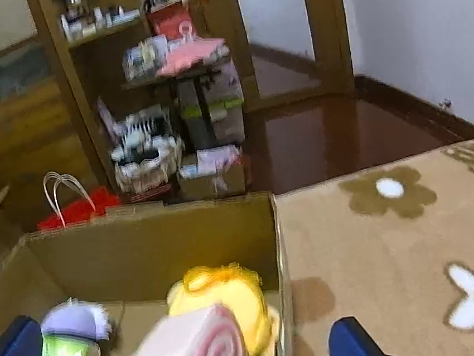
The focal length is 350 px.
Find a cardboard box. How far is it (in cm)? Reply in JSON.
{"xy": [222, 184], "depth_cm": 123.2}
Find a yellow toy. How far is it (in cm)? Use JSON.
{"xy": [235, 287], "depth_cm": 25.7}
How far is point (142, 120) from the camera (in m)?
1.36
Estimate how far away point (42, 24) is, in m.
0.98
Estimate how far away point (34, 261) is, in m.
0.32
